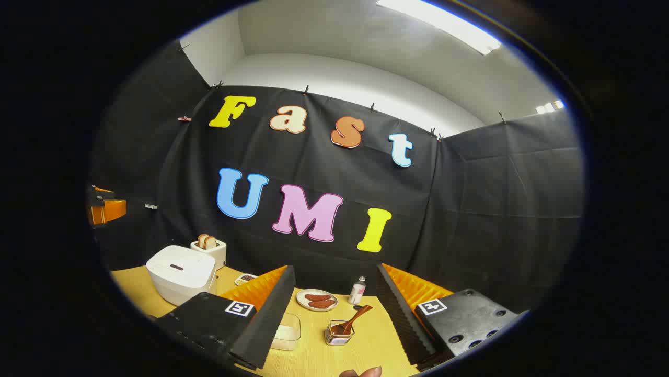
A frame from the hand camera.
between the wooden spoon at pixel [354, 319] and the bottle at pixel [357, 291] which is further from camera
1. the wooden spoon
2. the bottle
2.
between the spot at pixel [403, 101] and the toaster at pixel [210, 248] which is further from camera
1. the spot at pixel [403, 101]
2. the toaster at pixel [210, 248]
1.
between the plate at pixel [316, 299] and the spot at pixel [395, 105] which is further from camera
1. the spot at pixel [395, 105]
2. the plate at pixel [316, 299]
1.
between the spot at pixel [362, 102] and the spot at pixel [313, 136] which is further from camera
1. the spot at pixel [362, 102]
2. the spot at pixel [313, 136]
1.
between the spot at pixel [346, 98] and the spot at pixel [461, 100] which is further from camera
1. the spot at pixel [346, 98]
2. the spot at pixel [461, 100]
2.
